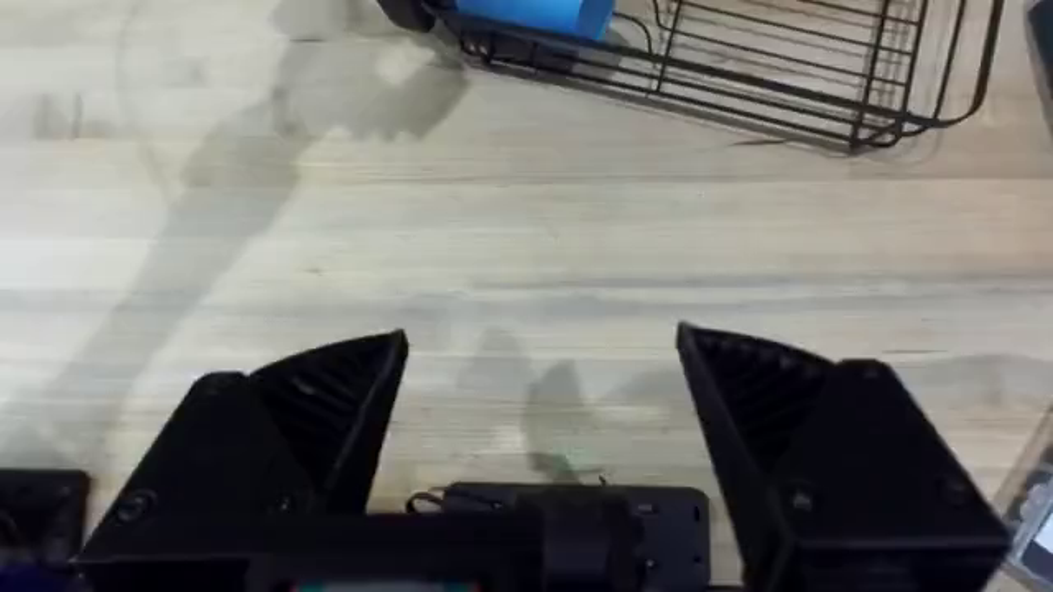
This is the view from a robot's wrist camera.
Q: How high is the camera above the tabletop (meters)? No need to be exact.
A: ~0.48 meters
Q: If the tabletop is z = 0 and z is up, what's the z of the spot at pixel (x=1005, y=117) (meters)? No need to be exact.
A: ~0.00 meters
